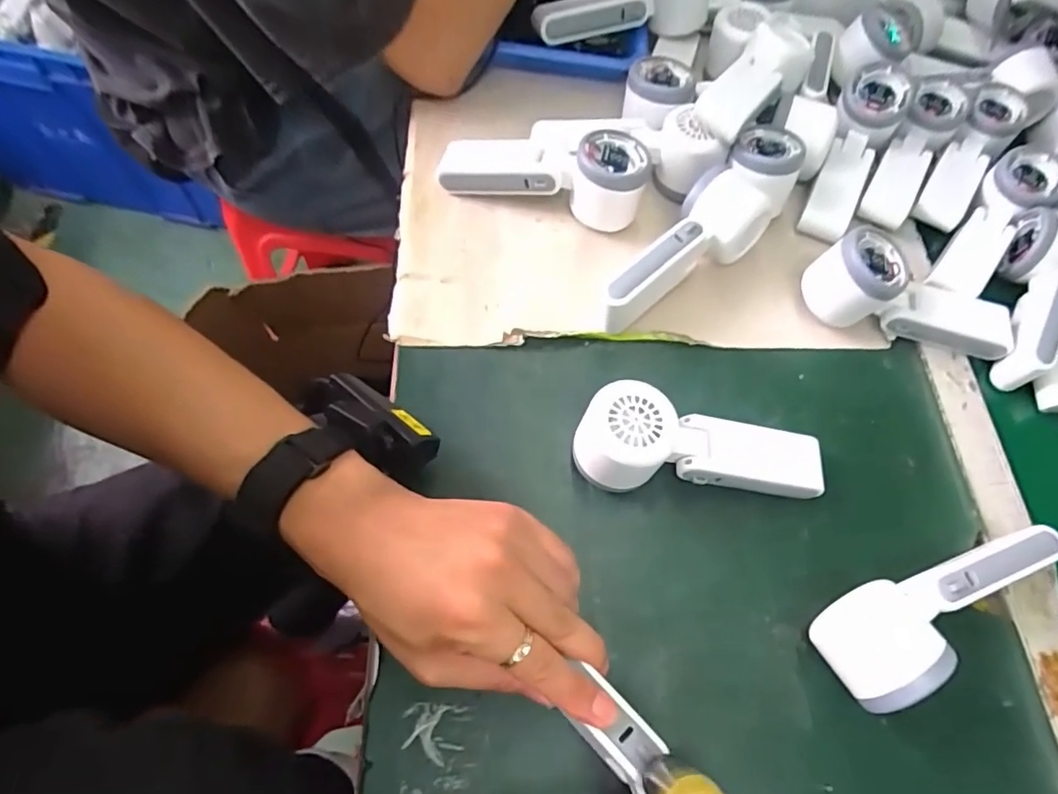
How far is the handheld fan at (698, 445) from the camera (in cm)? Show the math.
Edges: (575, 433), (819, 443)
Physical size ≈ 16.1 cm
Size in the image = sqrt((819 - 575)^2 + (443 - 433)^2) = 244 px
Focal length ≈ 550 px
Distance = focal length * physical size / size in the image = 550 * 16.1 / 244 = 36.3 cm
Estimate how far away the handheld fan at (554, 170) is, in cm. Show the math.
Edges: (450, 143), (644, 191)
Physical size ≈ 16.0 cm
Size in the image = sqrt((644 - 450)^2 + (191 - 143)^2) = 200 px
Distance = focal length * physical size / size in the image = 550 * 16.0 / 200 = 44.0 cm
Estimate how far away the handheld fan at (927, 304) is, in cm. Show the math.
Edges: (806, 307), (1007, 309)
Physical size ≈ 15.6 cm
Size in the image = sqrt((1007 - 806)^2 + (309 - 307)^2) = 201 px
Distance = focal length * physical size / size in the image = 550 * 15.6 / 201 = 42.7 cm
